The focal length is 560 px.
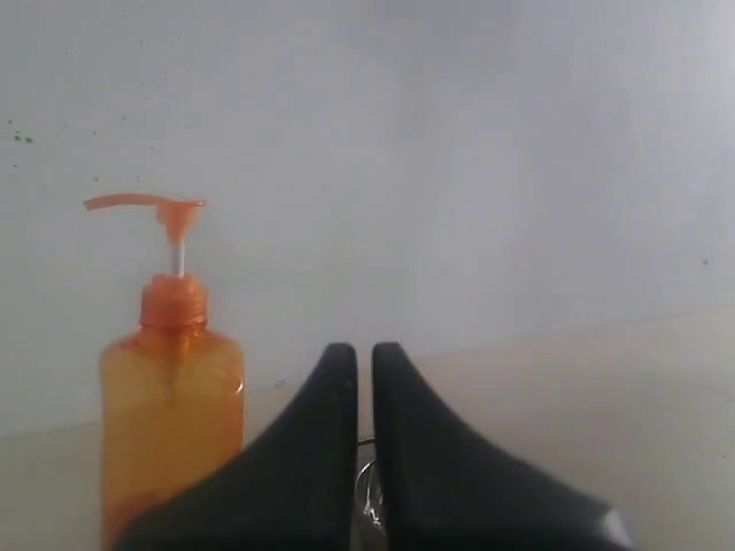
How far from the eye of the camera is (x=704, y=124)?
2.419 feet

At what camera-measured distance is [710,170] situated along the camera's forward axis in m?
0.76

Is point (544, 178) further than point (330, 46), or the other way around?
point (544, 178)

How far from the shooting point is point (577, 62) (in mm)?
635

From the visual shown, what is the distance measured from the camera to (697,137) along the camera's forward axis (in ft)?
2.42

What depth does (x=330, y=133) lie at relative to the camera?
1.762ft

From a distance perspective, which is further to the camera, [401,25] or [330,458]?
[401,25]

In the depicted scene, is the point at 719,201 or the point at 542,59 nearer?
the point at 542,59

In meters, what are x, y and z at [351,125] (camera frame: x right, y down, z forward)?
(-0.013, -0.120, 0.545)

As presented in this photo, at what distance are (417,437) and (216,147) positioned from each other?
17.93 inches

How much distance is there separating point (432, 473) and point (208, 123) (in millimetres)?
467

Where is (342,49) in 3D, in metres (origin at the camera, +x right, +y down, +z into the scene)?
(-0.021, -0.185, 0.525)

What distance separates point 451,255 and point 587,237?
197mm

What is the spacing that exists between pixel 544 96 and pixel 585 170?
0.11 m

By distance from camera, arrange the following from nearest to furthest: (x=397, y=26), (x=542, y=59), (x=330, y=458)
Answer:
(x=330, y=458) < (x=397, y=26) < (x=542, y=59)

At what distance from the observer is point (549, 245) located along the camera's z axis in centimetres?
68.4

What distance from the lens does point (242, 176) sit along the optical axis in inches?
20.12

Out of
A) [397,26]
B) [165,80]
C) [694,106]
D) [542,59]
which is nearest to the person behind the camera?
[165,80]

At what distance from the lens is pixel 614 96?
0.67 metres

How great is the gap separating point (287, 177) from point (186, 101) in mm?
108

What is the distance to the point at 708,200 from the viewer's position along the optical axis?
776mm

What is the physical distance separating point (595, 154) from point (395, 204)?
0.27 m

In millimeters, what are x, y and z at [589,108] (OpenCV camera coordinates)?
(259, -164, 659)
